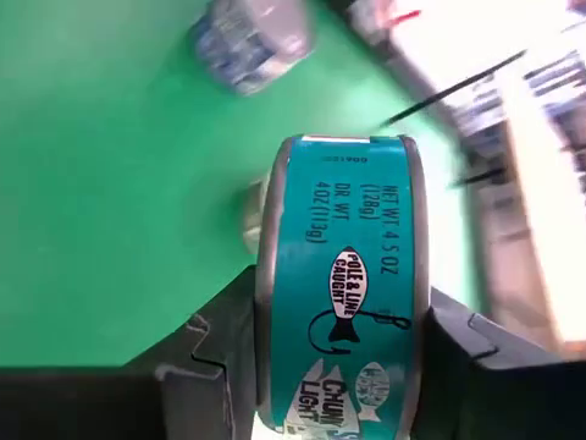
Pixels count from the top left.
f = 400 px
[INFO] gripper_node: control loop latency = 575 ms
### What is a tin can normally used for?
Storing preserved food

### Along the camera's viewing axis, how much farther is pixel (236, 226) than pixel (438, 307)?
Roughly 0.226 metres.

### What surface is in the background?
The background is a plain, bright green surface.

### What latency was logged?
The logged control loop latency was 575 ms.

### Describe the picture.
A black gripper holds a teal-labelled can up close, with other blurry items on a green surface behind it.

